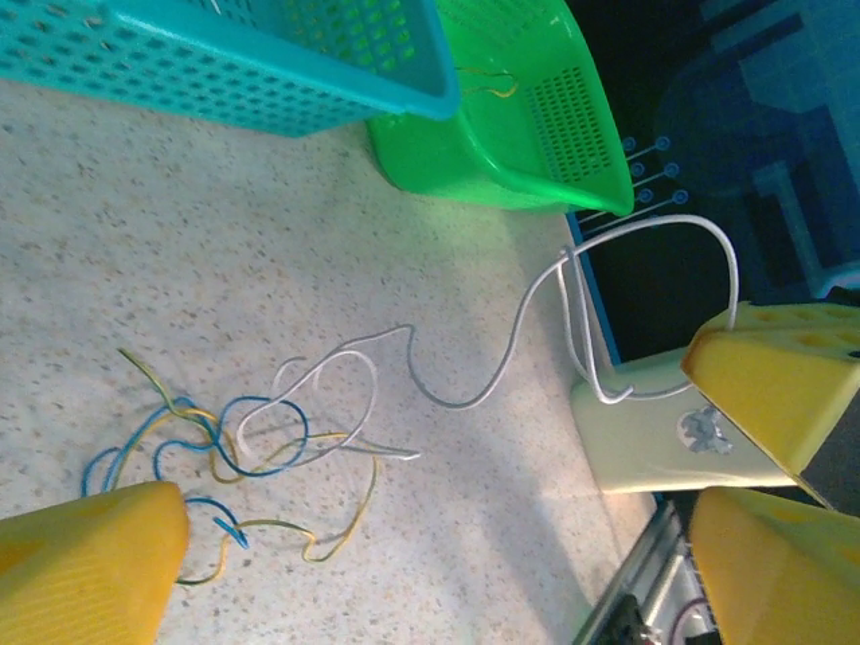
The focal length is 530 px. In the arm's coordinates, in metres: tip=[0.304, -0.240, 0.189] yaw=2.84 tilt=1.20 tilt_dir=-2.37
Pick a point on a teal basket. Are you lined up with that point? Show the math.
Teal basket: at (293, 67)
Where the gripper would land if lowered straight down: (73, 550)
Offset right in the picture ≈ -0.011 m (measured parallel to the ground, though from here the point appears right of the landing spot)
Offset up in the picture ≈ 0.168 m
Picture right, in the arm's axes = (cos(yaw), sin(yaw)) = (cos(2.84), sin(2.84)) = (-0.955, 0.297)
Picture up, in the arm's axes = (-sin(yaw), cos(yaw)) = (-0.297, -0.955)
Move = offset right × picture right + offset up × picture up = -0.011 × (-0.955, 0.297) + 0.168 × (-0.297, -0.955) = (-0.039, -0.164) m
New position = tip + move = (0.304, -0.240) + (-0.039, -0.164) = (0.265, -0.404) m
Distance to move = √((-0.039)² + (-0.164)²) = 0.169 m
Lined up (within 0.02 m)? 0.169 ≥ 0.02, so no
